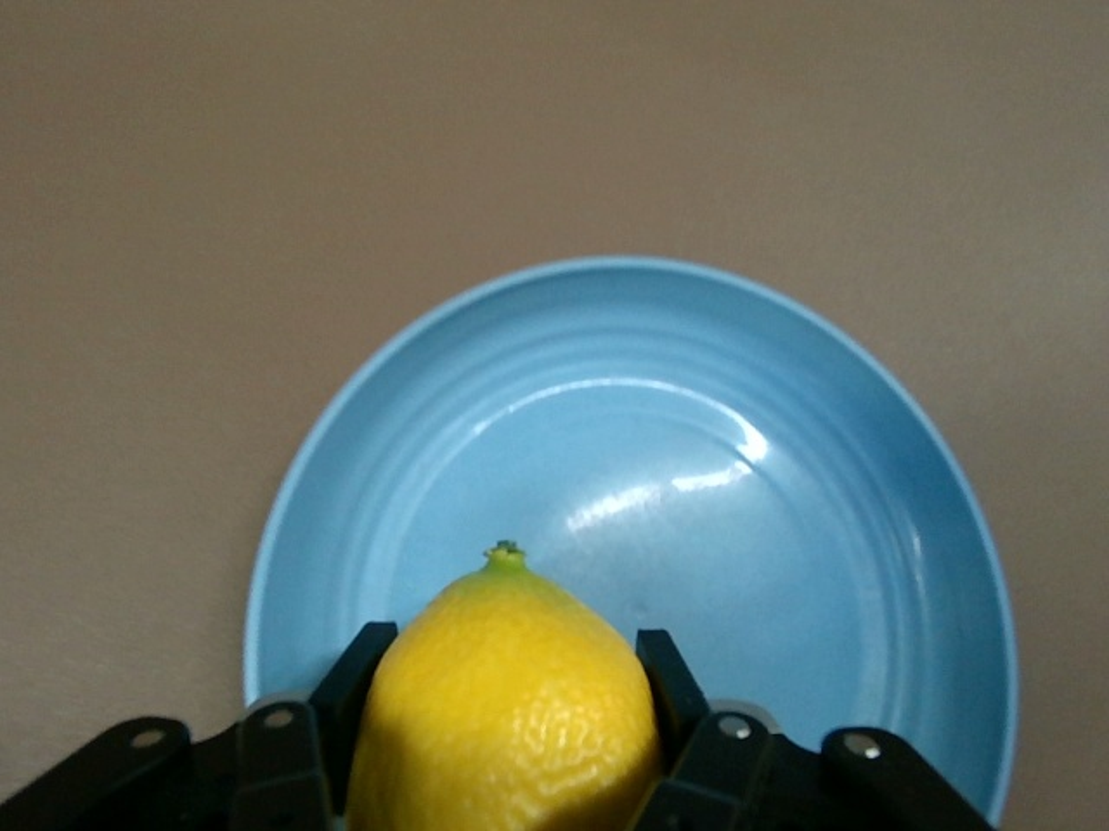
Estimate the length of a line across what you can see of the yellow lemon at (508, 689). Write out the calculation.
Actual span ≈ 5.4 cm
Edges: (369, 689), (650, 689)
Span in the image = 650 - 369 = 281 px
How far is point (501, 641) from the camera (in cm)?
12.5
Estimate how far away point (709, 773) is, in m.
0.096
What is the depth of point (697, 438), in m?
0.202
